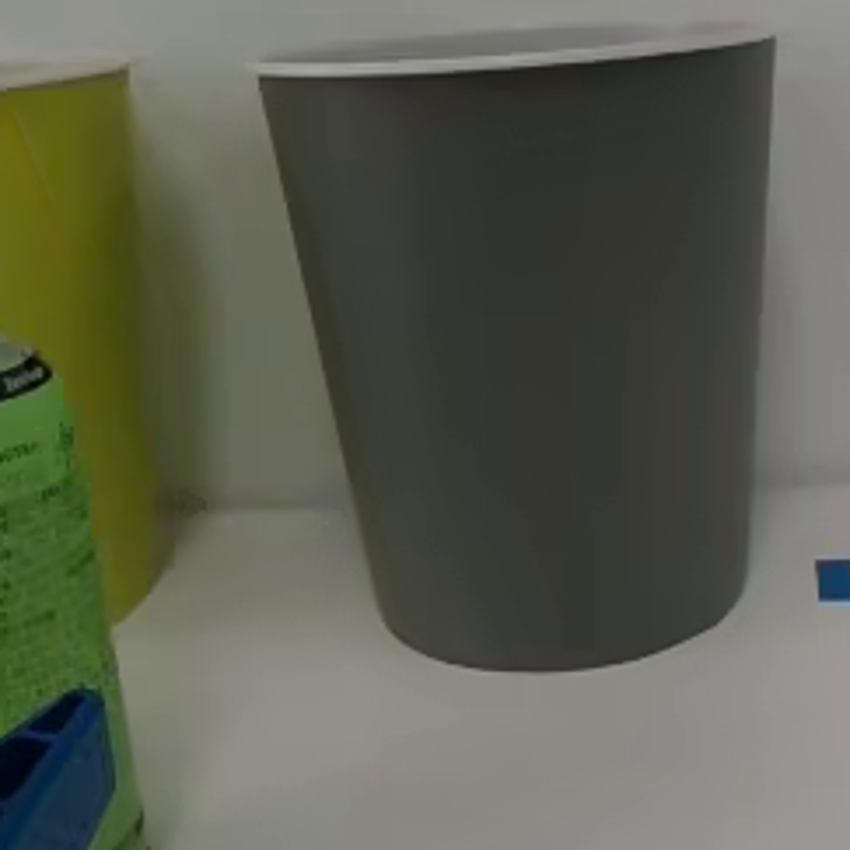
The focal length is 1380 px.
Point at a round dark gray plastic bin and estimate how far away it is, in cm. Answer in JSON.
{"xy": [536, 327], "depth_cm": 46.5}
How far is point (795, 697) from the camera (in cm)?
48.6
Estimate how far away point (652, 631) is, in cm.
51.8
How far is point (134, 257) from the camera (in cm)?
57.5
